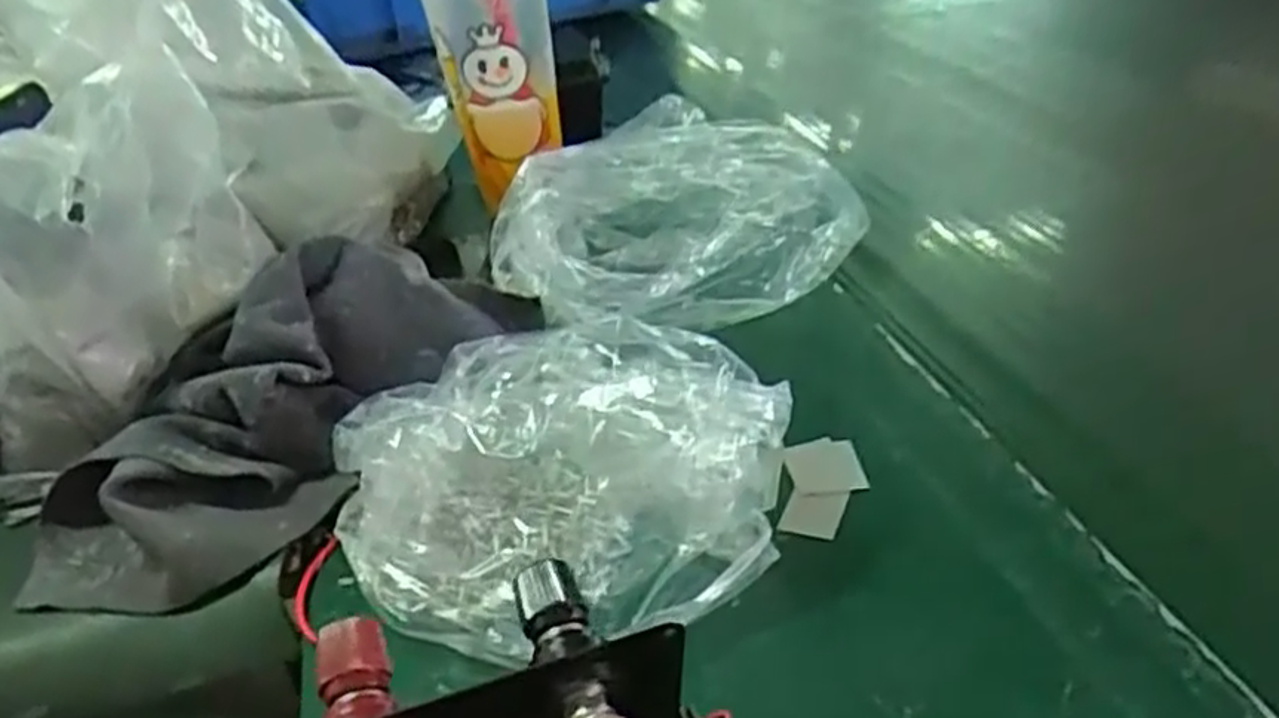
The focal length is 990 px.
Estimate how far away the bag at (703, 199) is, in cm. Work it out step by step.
Opposite edges: (497, 211), (868, 228)
True size ~ 20.0 cm
Apparent size = sqrt((868 - 497)**2 + (228 - 211)**2) = 371 px
Depth = focal length * true size / apparent size = 990 * 20.0 / 371 = 53.4 cm
